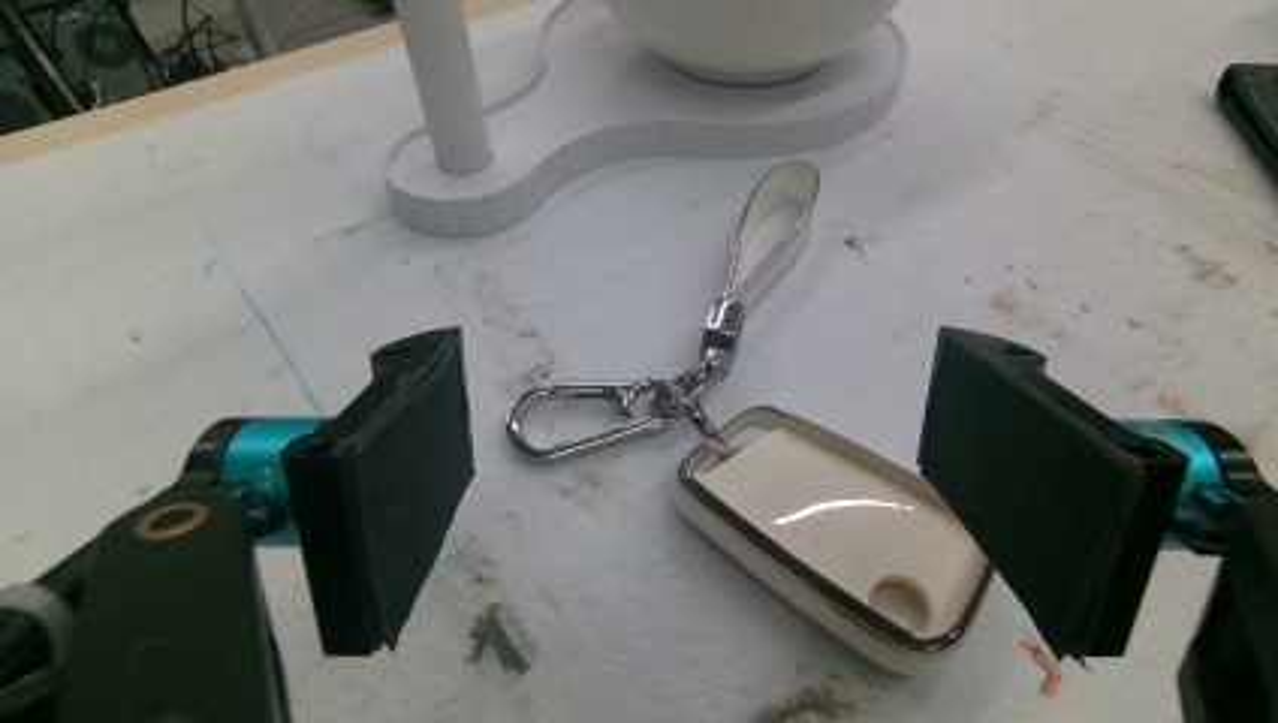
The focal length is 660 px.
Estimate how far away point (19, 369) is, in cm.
19.2
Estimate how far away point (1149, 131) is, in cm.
27.4
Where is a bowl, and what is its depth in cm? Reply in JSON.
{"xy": [733, 40], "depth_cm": 24.2}
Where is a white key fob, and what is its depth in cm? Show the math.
Pixel: (827, 519)
Endpoints: (737, 454), (968, 622)
Apparent span = √((968 − 737)² + (622 − 454)²) = 286 px
Real span ≈ 5.9 cm
Depth = focal length × real span / apparent span = 660 × 5.9 / 286 = 13.6 cm
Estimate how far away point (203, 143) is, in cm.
27.2
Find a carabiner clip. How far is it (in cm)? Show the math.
Pixel: (619, 393)
Endpoints: (507, 430), (664, 404)
Apparent span = √((664 − 507)² + (430 − 404)²) = 159 px
Real span ≈ 4.3 cm
Depth = focal length × real span / apparent span = 660 × 4.3 / 159 = 17.8 cm
